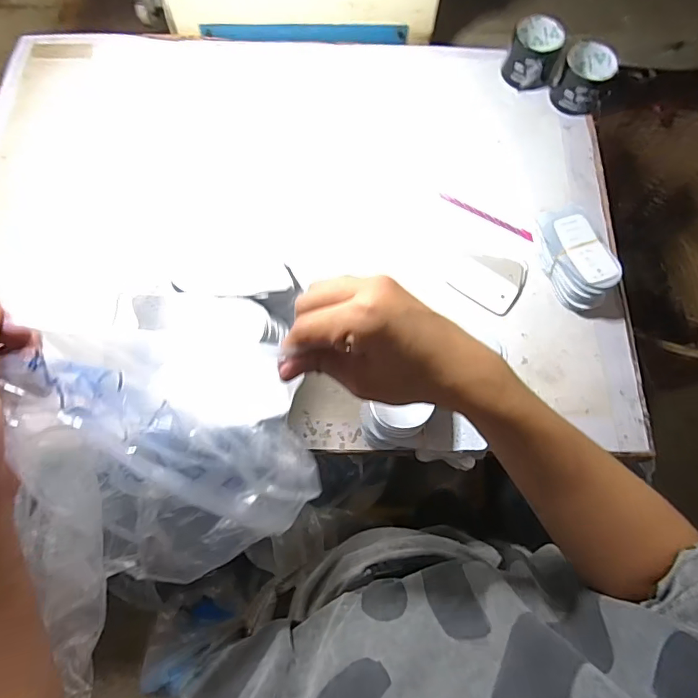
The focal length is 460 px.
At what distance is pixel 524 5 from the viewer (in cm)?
99.1

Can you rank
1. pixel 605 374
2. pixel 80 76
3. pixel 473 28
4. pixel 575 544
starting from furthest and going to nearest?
pixel 473 28 > pixel 80 76 > pixel 605 374 > pixel 575 544

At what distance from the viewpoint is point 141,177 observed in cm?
85.7

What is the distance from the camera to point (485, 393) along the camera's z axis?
278 millimetres

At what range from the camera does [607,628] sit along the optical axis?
300mm

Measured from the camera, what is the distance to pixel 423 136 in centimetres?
89.4

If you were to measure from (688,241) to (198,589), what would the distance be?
178.5 cm

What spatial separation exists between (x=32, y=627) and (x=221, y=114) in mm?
895

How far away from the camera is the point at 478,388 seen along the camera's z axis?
0.911ft

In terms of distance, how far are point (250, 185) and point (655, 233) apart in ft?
4.75

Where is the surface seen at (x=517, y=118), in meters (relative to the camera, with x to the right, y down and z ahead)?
(0.307, -0.418, 0.817)

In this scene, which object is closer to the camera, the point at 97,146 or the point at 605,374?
the point at 605,374

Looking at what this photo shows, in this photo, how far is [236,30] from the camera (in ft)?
2.77

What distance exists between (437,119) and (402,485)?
2.648ft

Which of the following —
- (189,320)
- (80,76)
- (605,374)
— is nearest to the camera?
(189,320)

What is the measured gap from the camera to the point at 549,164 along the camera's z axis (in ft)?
2.58

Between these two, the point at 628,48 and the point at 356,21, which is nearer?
the point at 356,21

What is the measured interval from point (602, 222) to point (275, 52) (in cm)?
68.1

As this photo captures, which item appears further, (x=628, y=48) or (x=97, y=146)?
(x=628, y=48)

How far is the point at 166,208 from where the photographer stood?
885mm

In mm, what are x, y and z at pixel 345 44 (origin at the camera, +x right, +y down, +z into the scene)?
(-6, -586, 876)

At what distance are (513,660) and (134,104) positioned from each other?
982 mm

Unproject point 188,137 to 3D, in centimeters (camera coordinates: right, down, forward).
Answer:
(-31.0, -41.0, 89.2)
